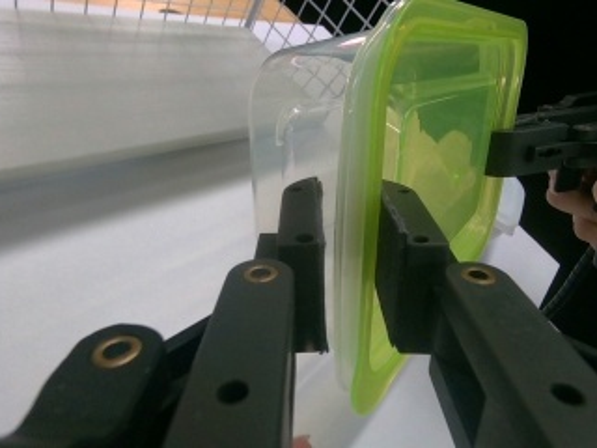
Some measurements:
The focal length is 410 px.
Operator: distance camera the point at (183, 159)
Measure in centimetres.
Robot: 32.6 cm
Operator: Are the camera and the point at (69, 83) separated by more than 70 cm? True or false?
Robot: False
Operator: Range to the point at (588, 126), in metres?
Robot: 0.196 m
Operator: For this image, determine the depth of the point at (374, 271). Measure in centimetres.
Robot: 10.6 cm
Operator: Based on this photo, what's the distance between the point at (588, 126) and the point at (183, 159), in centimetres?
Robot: 27.1 cm
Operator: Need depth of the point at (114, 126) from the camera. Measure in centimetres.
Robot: 29.3 cm
